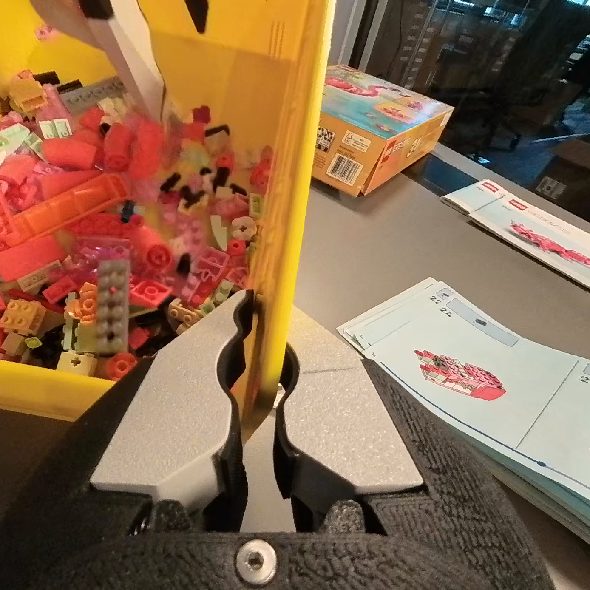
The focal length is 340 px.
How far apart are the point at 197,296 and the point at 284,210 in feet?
0.306

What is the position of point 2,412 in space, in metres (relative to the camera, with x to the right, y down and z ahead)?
(-0.140, 0.056, 0.145)

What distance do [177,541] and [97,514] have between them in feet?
0.057

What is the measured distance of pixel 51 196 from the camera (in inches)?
7.49

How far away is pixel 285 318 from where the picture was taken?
0.102 m

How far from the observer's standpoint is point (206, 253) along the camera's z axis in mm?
200

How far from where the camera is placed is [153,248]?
0.192 m

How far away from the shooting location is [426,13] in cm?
321.5

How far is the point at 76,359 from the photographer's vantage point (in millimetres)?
163

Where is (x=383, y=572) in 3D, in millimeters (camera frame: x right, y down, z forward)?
(12, 40, 47)

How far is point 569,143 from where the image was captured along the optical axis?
2528 millimetres

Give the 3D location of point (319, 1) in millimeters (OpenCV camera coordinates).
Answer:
(9, -135, 175)

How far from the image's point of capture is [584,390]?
0.732ft

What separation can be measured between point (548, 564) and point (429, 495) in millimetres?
163

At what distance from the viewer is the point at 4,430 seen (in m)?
0.139

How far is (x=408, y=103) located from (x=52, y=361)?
1.659ft

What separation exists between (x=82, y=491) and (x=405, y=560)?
0.056m
